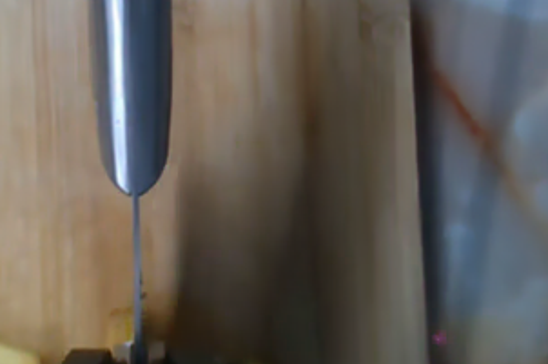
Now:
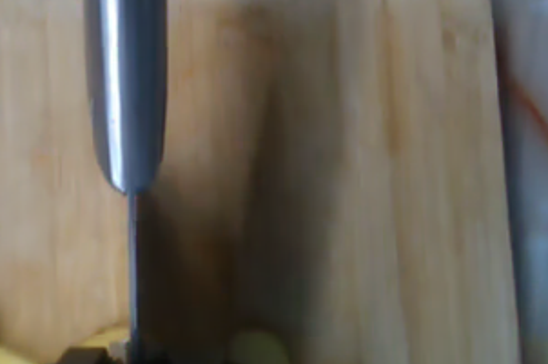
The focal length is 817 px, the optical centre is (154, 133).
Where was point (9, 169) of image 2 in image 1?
out of view
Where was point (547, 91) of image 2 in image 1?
[468, 82]
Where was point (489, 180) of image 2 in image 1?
[399, 167]
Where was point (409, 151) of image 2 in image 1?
[322, 138]
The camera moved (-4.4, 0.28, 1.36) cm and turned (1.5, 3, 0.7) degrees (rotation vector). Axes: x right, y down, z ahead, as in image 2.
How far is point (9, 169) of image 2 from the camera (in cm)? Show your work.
Same point in image 1: out of view, so can't triangulate
Depth: about 28.3 cm
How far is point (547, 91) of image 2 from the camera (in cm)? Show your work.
Same point in image 1: (468, 82)
Lens distortion: small
With the camera's turn undone = (468, 82) rotated by (-1.5, -3, -0.7) degrees = (419, 101)
Disparity in x = 419 - 547 = -128 px
Pixels from centre = 419 - 154 = 265 px
Depth = (focal length * move right - pixels from centre * move ahead) / disparity = (817 * (-4.4) - 265 * 1.36) / (-128) = (-3594.8 - 360.4) / (-128) = -3955.2 / (-128) = 30.9 cm
